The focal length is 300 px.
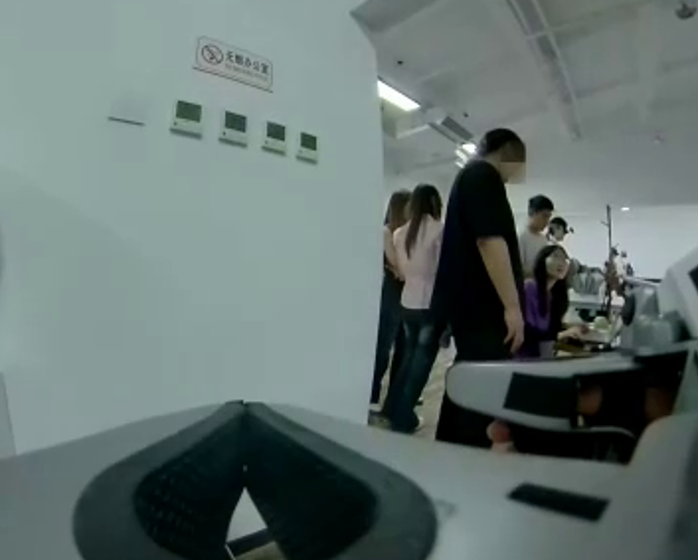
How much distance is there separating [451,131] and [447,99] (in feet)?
2.473

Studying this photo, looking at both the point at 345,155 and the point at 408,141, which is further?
the point at 408,141

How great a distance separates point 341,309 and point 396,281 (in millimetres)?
1160

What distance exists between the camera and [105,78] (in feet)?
1.451

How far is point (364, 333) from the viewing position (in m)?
1.189

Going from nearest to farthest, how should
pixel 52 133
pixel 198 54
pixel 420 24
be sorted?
pixel 52 133 → pixel 198 54 → pixel 420 24

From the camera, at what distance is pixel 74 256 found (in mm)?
451

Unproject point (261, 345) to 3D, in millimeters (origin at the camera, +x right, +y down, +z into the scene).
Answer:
(-245, 195, 843)

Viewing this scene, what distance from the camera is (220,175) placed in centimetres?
69.4

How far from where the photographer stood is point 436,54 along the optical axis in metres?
3.215

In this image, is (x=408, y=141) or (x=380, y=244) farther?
(x=408, y=141)

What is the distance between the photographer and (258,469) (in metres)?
0.091

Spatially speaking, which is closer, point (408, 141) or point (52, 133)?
point (52, 133)

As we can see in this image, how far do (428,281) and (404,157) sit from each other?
139.03 inches

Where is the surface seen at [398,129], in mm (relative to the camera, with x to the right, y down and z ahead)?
(768, -2030, 3991)

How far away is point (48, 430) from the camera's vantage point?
16.53 inches

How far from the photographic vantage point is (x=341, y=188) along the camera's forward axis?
103.0 centimetres

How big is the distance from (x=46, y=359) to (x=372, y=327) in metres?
1.083

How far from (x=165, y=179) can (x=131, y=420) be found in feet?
2.035

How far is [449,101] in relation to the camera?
430.7 centimetres

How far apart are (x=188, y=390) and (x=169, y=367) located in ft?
0.302

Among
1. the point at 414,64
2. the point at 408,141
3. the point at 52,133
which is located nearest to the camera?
the point at 52,133

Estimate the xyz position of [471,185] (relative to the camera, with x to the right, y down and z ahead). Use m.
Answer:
(0.553, -0.401, 1.325)
